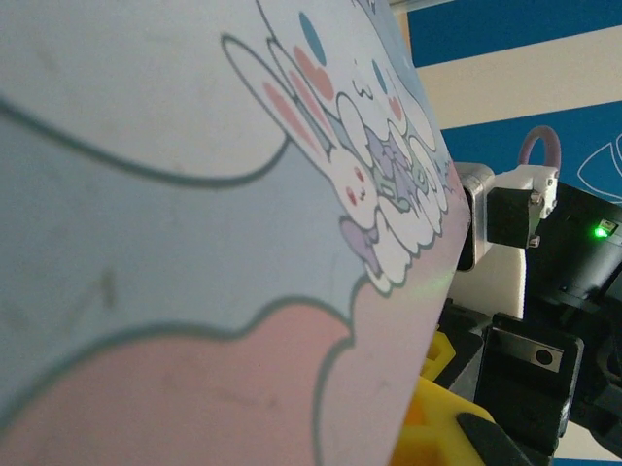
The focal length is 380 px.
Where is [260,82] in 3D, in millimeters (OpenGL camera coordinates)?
(-9, 25, -64)

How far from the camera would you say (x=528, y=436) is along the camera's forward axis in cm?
15.7

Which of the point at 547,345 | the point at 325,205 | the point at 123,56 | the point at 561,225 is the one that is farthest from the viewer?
the point at 561,225

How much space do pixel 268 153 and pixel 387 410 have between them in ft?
0.155

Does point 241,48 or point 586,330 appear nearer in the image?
point 241,48

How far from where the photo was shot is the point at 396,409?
0.068m

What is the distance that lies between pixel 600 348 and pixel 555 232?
7.0 cm

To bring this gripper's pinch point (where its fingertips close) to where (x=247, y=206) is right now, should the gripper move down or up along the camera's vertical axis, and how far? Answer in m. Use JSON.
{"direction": "up", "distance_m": 0.039}

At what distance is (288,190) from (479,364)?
0.134 metres

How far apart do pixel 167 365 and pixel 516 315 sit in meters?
0.171

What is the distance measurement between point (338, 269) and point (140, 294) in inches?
1.31

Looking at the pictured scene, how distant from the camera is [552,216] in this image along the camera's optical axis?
0.210m

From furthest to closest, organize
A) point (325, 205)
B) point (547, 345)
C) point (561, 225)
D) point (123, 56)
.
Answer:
point (561, 225), point (547, 345), point (325, 205), point (123, 56)

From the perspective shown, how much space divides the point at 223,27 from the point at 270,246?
36 millimetres

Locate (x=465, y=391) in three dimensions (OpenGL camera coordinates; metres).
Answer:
(0.060, -0.062, -0.147)

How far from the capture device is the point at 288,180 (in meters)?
0.062

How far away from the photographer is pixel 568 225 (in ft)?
0.673

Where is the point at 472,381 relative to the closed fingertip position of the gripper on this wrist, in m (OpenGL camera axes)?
(0.063, -0.025, -0.059)

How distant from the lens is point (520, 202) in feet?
0.504

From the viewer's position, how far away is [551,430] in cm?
15.4

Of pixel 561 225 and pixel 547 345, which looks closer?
pixel 547 345

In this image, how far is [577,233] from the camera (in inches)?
8.01

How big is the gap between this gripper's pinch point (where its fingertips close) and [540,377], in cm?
12.0

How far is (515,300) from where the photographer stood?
6.64 inches

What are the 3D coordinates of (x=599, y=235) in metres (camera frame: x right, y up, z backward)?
(0.152, -0.002, -0.199)

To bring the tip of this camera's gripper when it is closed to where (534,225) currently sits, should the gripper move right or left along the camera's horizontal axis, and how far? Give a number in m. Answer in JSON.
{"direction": "right", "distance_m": 0.092}

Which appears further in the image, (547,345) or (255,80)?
(547,345)
